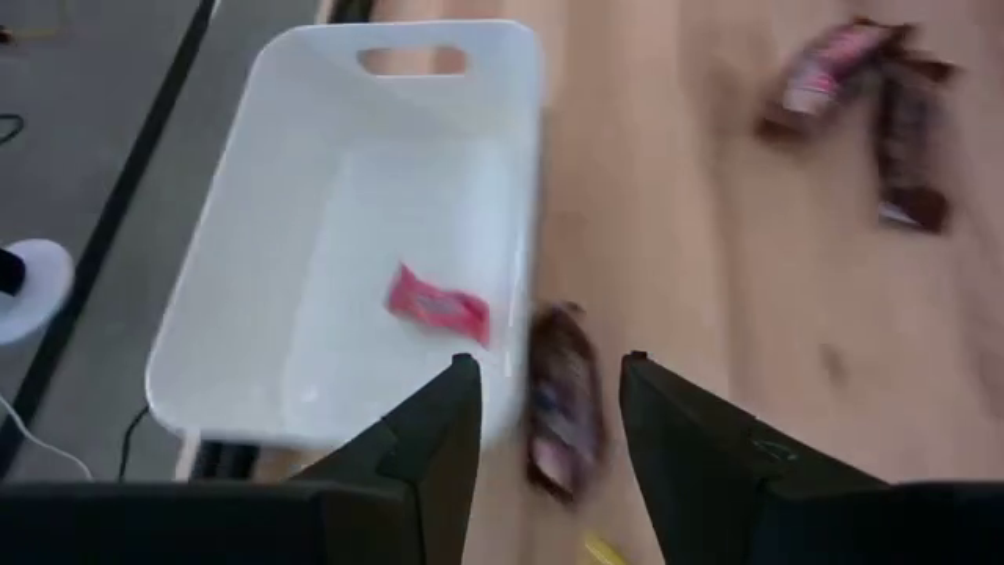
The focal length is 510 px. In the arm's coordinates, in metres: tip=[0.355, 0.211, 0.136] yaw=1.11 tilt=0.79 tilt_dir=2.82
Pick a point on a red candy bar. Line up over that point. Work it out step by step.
Red candy bar: at (444, 308)
Where the gripper would land: (570, 446)
Offset right in the picture ≈ -0.059 m
Offset up in the picture ≈ 0.067 m
Picture right, in the arm's axes = (cos(yaw), sin(yaw)) = (cos(1.11), sin(1.11)) = (0.445, 0.896)
Picture up, in the arm's axes = (-sin(yaw), cos(yaw)) = (-0.896, 0.445)
Move = offset right × picture right + offset up × picture up = -0.059 × (0.445, 0.896) + 0.067 × (-0.896, 0.445) = (-0.086, -0.023) m
Goal = tip + move = (0.355, 0.211) + (-0.086, -0.023) = (0.269, 0.188) m
Distance to move = √((-0.086)² + (-0.023)²) = 0.089 m
Lined up already (within 0.02 m)? 0.089 ≥ 0.02, so no
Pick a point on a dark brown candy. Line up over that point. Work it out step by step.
Dark brown candy: at (915, 206)
Where the gripper would land: (570, 446)
Offset right in the picture ≈ 0.174 m
Offset up in the picture ≈ 0.110 m
Picture right, in the arm's axes = (cos(yaw), sin(yaw)) = (cos(1.11), sin(1.11)) = (0.445, 0.896)
Picture up, in the arm's axes = (-sin(yaw), cos(yaw)) = (-0.896, 0.445)
Move = offset right × picture right + offset up × picture up = 0.174 × (0.445, 0.896) + 0.110 × (-0.896, 0.445) = (-0.021, 0.205) m
Goal = tip + move = (0.355, 0.211) + (-0.021, 0.205) = (0.334, 0.416) m
Distance to move = √((-0.021)² + 0.205²) = 0.206 m
Lined up already (within 0.02 m)? 0.206 ≥ 0.02, so no
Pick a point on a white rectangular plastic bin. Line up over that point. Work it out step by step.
White rectangular plastic bin: at (374, 179)
Where the gripper would land: (570, 446)
Offset right in the picture ≈ -0.108 m
Offset up in the picture ≈ 0.154 m
Picture right, in the arm's axes = (cos(yaw), sin(yaw)) = (cos(1.11), sin(1.11)) = (0.445, 0.896)
Picture up, in the arm's axes = (-sin(yaw), cos(yaw)) = (-0.896, 0.445)
Move = offset right × picture right + offset up × picture up = -0.108 × (0.445, 0.896) + 0.154 × (-0.896, 0.445) = (-0.186, -0.028) m
Goal = tip + move = (0.355, 0.211) + (-0.186, -0.028) = (0.169, 0.183) m
Distance to move = √((-0.186)² + (-0.028)²) = 0.188 m
Lined up already (within 0.02 m)? 0.188 ≥ 0.02, so no
